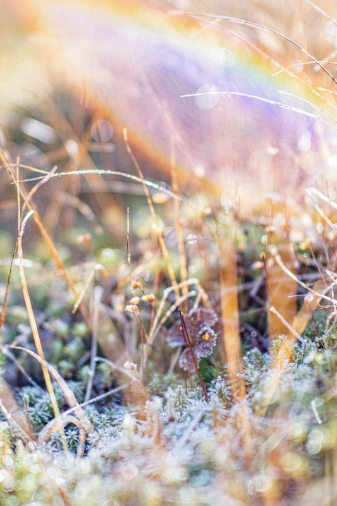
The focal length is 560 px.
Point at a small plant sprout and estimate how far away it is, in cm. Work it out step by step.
Pixel: (194, 339)
Edges: (195, 310), (206, 401)
Size in pixels = sqrt((206 - 195)**2 + (401 - 310)**2) = 92 px
True size ~ 3.2 cm
Depth = focal length * true size / size in pixels = 560 * 3.2 / 92 = 19.5 cm
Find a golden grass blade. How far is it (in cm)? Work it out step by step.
Pixel: (33, 322)
Edges: (25, 216), (65, 448)
Size in pixels = sqrt((65 - 25)**2 + (448 - 216)**2) = 235 px
True size ~ 7.1 cm
Depth = focal length * true size / size in pixels = 560 * 7.1 / 235 = 16.9 cm
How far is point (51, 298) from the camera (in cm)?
24.3
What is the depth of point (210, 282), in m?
0.217
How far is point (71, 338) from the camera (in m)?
0.223
